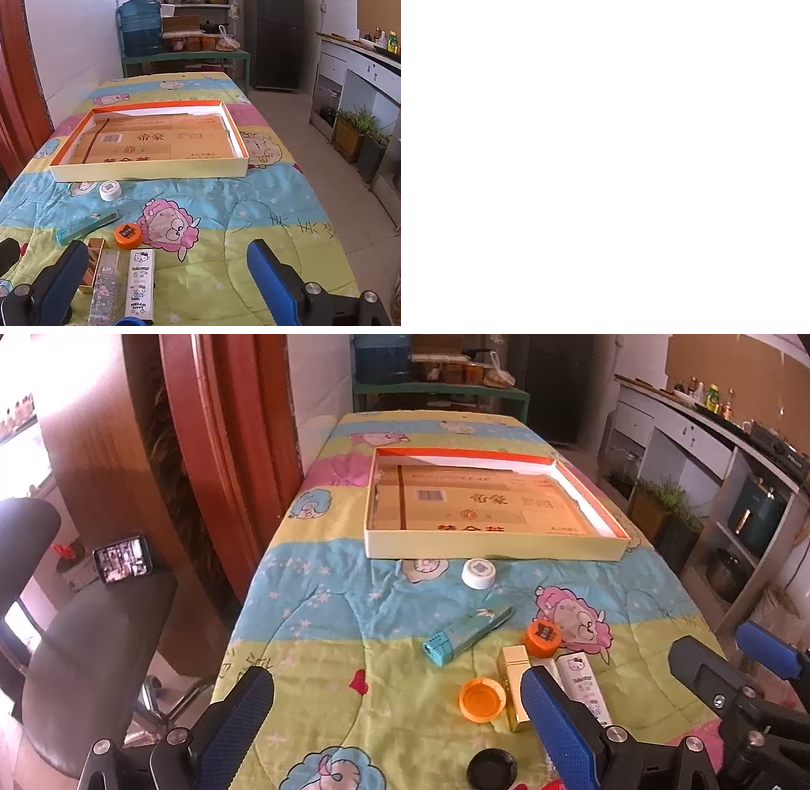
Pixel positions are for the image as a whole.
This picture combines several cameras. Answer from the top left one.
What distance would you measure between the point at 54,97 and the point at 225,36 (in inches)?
47.05

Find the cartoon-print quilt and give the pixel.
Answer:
[245, 255]

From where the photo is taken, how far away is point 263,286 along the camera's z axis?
0.089 meters

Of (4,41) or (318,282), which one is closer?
(318,282)

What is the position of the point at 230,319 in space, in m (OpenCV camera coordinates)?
(0.032, 0.137, 0.165)

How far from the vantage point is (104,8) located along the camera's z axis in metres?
0.863

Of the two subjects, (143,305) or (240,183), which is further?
(240,183)

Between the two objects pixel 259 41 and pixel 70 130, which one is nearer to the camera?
pixel 70 130

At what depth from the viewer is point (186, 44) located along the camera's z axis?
1.329 meters

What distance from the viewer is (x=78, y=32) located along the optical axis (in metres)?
0.601

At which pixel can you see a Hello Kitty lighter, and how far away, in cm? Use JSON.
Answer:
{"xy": [140, 284], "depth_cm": 18.0}

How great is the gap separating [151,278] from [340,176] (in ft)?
4.366

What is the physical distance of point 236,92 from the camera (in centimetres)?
65.7

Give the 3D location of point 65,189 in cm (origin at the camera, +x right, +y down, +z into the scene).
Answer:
(-20.5, 3.8, 29.8)

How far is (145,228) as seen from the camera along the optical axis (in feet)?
0.817

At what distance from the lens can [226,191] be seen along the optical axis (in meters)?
0.303

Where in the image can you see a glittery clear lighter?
(107,288)

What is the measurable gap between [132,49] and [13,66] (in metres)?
1.107

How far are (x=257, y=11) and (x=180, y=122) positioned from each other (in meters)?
2.137

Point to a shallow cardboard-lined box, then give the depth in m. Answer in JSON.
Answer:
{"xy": [150, 170], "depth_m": 0.308}

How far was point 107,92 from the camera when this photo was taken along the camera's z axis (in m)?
0.694
